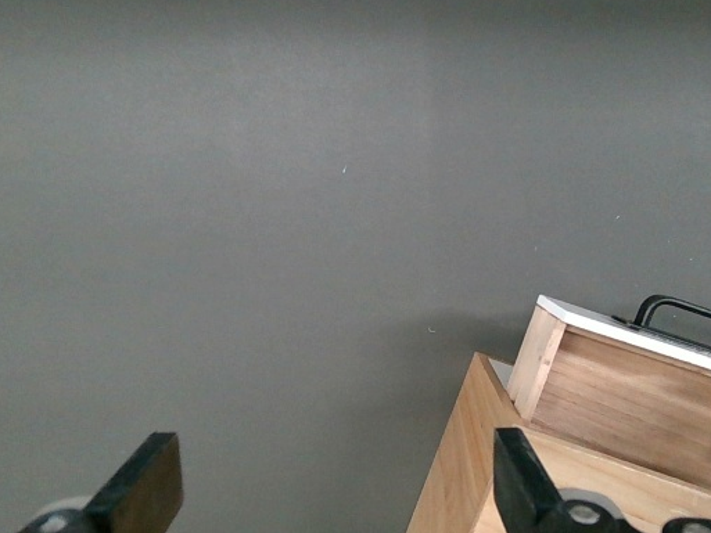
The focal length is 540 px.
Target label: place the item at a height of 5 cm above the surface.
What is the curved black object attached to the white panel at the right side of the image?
A handle
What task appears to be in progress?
The gripper appears to be opening or closing a wooden drawer.
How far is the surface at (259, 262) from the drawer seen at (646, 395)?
Taking depth into account, the surface at (259, 262) and the drawer seen at (646, 395) are 41.5 cm apart.
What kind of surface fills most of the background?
A plain grey surface
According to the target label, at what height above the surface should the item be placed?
The item should be placed at a height of 5 cm above the surface.
